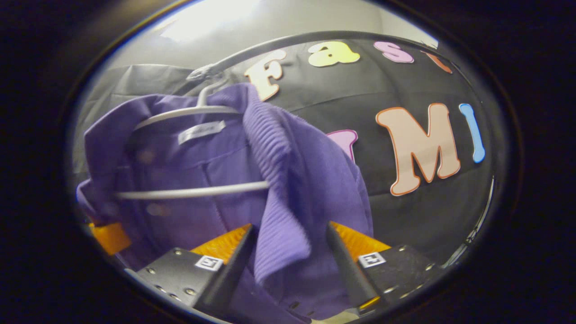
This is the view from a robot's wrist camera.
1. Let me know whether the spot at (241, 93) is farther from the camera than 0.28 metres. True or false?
false
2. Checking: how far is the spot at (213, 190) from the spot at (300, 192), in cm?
7.9 centimetres
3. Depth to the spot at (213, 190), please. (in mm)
110 millimetres
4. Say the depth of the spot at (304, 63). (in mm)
484 millimetres
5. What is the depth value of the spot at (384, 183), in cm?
36.4 centimetres
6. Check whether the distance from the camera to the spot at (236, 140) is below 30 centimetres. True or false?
true
